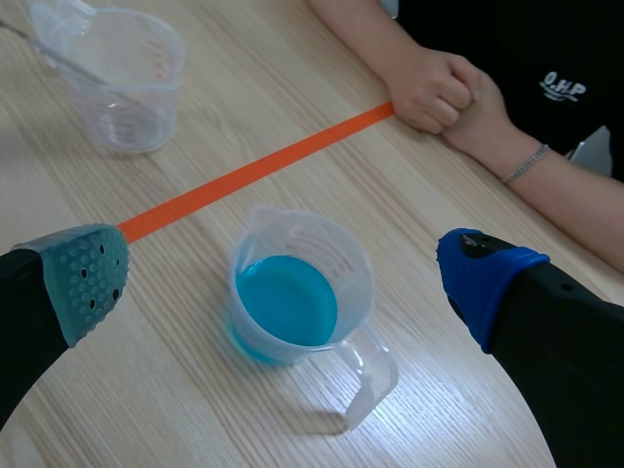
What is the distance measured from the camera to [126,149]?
32.4 cm

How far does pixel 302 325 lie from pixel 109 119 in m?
0.22

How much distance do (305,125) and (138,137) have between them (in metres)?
0.18

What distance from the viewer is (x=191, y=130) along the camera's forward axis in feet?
1.23

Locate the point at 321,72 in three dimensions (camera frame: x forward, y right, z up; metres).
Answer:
(0.485, 0.005, 0.203)

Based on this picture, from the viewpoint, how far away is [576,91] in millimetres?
460

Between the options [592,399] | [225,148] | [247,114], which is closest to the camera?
[592,399]

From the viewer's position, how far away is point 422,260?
0.38 metres

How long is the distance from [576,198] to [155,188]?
1.499ft

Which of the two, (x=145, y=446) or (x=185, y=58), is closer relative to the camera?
(x=145, y=446)

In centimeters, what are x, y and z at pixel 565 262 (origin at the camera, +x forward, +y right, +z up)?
(44.4, 29.1, -3.7)

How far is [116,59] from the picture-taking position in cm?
32.8

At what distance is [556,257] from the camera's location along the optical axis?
444mm

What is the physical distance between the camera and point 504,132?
46.1 cm

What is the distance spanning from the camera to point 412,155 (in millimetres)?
457

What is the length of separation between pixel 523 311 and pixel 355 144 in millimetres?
373

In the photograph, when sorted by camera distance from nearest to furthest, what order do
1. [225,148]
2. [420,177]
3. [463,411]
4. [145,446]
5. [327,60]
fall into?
[145,446]
[463,411]
[225,148]
[420,177]
[327,60]

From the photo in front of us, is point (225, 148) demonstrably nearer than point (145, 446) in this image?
No

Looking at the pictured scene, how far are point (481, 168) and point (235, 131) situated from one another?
30.9 cm

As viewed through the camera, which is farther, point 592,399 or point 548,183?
point 548,183

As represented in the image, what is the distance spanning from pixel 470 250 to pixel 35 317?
102mm

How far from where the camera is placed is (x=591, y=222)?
442mm

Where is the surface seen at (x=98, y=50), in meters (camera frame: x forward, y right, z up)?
(0.315, -0.183, 0.152)
